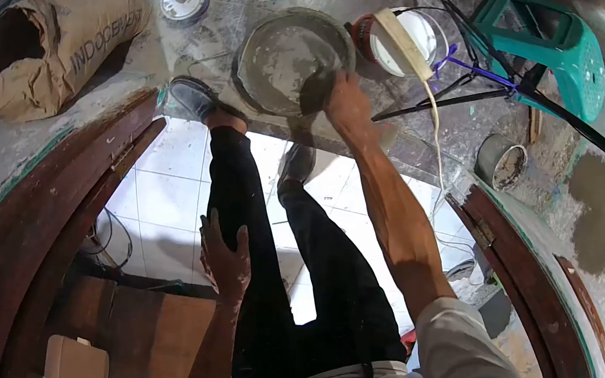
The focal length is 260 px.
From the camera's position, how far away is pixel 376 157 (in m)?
0.401

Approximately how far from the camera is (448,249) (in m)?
1.539

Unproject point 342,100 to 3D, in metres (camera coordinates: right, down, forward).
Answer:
(0.074, -0.162, 0.449)

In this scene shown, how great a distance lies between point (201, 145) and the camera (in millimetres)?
945

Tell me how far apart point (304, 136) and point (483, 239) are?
2.600ft

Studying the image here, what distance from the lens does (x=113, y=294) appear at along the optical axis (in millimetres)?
1063

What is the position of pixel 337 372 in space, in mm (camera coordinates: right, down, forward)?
(76, 357, 412)

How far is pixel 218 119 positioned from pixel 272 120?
0.183 m

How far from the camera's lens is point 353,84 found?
47.2 centimetres

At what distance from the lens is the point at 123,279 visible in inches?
49.89

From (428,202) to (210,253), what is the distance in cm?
116.8

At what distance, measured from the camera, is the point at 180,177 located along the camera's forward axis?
1.016 metres

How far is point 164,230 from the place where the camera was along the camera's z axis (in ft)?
3.815

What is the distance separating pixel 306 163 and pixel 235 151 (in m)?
0.375

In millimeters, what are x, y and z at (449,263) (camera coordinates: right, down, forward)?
(1099, 514, 1636)

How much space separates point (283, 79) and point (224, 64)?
194 mm

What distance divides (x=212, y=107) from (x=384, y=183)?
535 mm

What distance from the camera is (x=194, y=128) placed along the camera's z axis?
906 mm
